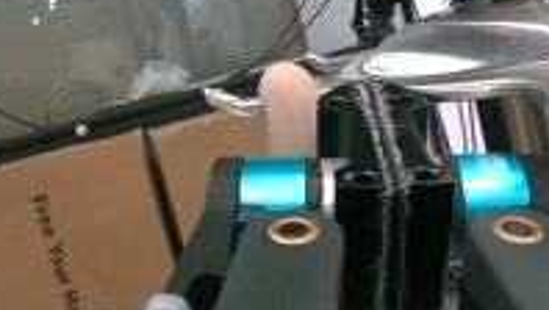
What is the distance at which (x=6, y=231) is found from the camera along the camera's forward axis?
1.685 m

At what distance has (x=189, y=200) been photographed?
1.858 m

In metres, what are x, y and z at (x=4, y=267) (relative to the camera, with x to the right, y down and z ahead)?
(-0.731, 0.302, 1.693)

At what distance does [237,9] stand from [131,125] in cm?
190.7

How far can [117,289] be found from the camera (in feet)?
5.935

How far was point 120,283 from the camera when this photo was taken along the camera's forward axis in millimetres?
1809

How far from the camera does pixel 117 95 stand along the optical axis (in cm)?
274.6

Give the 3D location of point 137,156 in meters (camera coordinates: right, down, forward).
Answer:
(-0.399, 0.002, 1.793)

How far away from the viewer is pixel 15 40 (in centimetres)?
258.3

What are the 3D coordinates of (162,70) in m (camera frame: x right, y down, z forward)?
(-0.501, -0.382, 2.717)

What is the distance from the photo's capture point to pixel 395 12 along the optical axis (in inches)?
48.09

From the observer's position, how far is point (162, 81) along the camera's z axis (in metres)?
2.631

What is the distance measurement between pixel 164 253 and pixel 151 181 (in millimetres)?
221

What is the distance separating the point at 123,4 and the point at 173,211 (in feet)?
4.117

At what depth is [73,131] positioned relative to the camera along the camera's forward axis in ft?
3.434
